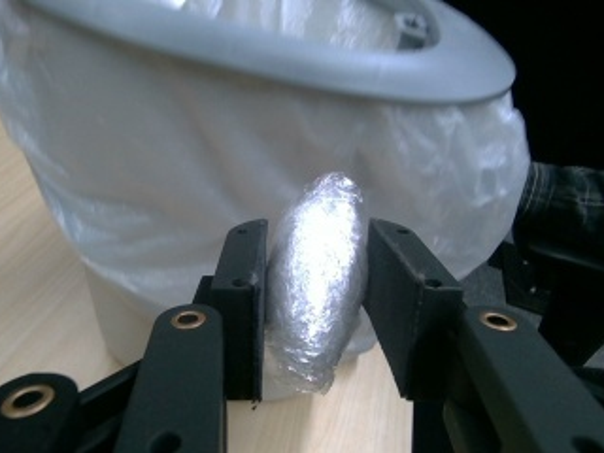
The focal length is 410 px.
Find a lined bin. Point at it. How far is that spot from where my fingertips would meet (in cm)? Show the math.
Where the fingertips would meet: pixel (316, 253), depth ≈ 11.4 cm
Lined bin: pixel (259, 123), depth ≈ 13.6 cm
Forward = object depth - fingertip depth = 13.6 - 11.4 = 2.2 cm
Right of the fingertips ≈ -1.7 cm
Down from the fingertips ≈ -4.2 cm
Total distance = √(forward² + right² + down²) = √(2.2² + (-1.7)² + (-4.2)²) = 5.0 cm
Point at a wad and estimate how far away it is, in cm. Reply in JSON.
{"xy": [316, 274], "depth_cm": 9.2}
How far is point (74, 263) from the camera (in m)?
0.357
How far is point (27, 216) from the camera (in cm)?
38.7
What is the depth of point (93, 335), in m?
0.310
